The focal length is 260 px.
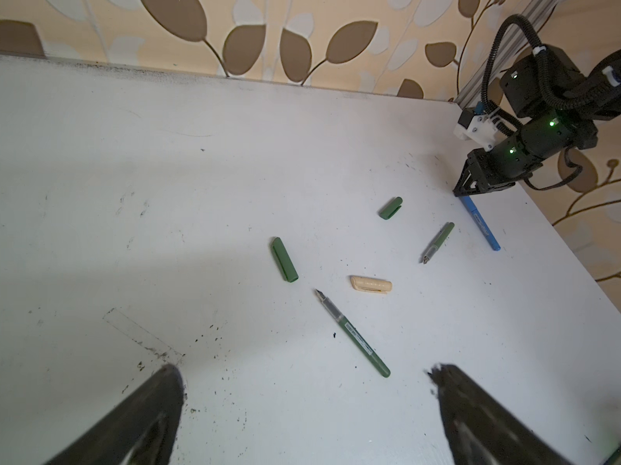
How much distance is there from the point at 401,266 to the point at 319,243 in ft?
0.43

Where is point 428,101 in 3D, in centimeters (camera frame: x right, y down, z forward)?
(31.9, -33.2, 69.9)

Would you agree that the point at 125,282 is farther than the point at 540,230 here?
No

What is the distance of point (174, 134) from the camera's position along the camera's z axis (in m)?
0.39

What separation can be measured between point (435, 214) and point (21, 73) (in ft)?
2.19

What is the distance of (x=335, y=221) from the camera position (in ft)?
1.31

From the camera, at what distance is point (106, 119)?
367 mm

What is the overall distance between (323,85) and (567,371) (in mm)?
665

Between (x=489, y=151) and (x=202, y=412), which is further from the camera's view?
(x=489, y=151)

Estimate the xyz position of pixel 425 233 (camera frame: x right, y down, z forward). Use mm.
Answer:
(198, 1, 445)

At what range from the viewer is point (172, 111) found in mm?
409

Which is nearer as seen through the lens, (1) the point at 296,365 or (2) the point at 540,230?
(1) the point at 296,365

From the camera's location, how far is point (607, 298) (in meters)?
0.51

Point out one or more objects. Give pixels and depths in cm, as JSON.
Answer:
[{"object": "tan cap", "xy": [370, 283], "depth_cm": 35.2}]

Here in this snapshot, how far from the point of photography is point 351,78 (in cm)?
61.1

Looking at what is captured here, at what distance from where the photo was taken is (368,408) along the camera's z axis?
284 mm

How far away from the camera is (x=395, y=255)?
401mm

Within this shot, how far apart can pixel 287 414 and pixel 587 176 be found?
765mm
